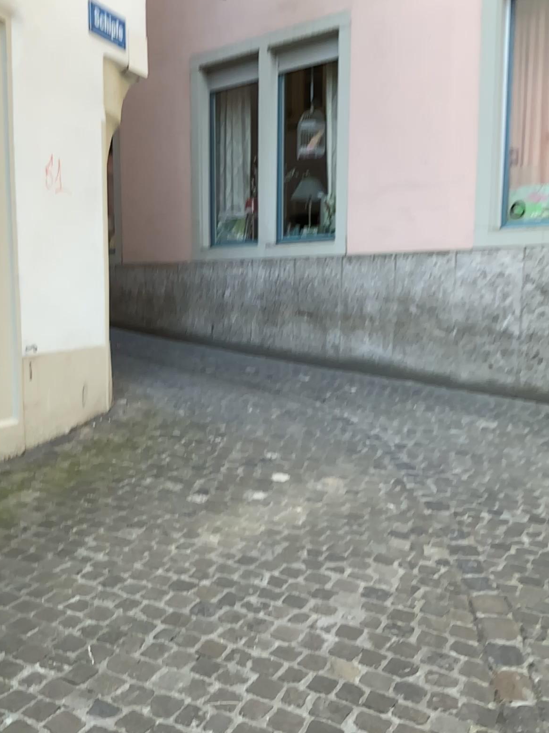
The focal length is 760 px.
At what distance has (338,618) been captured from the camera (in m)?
2.61

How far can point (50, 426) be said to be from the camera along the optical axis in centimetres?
481

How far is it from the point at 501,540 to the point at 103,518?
5.86 feet

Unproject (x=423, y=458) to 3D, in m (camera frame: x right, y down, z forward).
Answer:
(0.89, 0.55, 4.51)

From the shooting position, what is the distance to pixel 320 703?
2.13 m

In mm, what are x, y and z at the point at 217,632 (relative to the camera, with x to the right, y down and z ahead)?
(-190, 889, 2498)

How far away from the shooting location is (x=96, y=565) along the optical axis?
2.99 meters

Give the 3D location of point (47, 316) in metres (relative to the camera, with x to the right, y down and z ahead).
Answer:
(-1.49, -0.33, 4.93)

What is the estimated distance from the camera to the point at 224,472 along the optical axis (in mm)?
4157

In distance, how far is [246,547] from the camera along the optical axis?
3.18 m

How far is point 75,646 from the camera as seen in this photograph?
240cm

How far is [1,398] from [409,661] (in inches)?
118

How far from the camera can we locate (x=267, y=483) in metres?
4.00

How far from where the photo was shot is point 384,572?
297 centimetres
